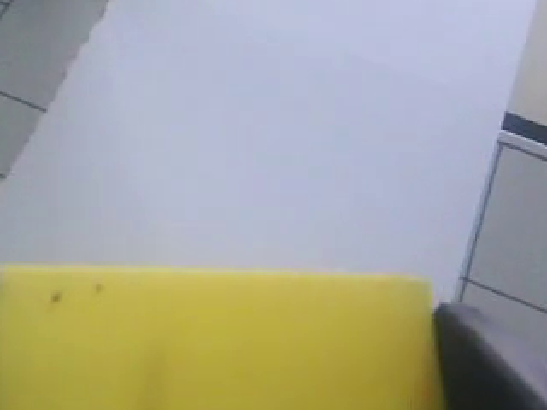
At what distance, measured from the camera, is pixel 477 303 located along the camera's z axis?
190 mm

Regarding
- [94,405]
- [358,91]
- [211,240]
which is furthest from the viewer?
[358,91]

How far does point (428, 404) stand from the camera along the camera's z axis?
0.100m

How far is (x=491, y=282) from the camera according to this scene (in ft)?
0.633

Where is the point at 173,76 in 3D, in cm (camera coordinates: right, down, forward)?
(-2.5, -3.3, 20.9)

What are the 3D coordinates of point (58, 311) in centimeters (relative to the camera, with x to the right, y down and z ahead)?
(-2.5, 1.3, 9.9)

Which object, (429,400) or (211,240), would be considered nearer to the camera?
(429,400)

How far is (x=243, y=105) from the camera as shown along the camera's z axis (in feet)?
0.682

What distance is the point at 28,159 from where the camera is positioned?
0.633 feet

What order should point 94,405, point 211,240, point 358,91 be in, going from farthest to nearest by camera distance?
point 358,91 → point 211,240 → point 94,405

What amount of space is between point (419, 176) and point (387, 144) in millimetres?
11

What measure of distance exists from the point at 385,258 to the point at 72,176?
74 mm

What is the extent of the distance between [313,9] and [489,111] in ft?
0.176

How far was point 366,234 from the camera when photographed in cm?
19.4

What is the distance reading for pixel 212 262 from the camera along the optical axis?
7.35 inches

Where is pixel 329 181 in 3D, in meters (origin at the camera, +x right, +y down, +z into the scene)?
(0.013, -0.006, 0.200)

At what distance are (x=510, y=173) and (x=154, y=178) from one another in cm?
8.6

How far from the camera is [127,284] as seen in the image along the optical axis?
0.334 ft

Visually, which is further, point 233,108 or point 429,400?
point 233,108

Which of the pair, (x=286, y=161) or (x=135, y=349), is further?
(x=286, y=161)

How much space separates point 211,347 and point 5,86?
125 mm

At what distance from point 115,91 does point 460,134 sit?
8.6 centimetres

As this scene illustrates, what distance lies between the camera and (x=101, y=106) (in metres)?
0.202
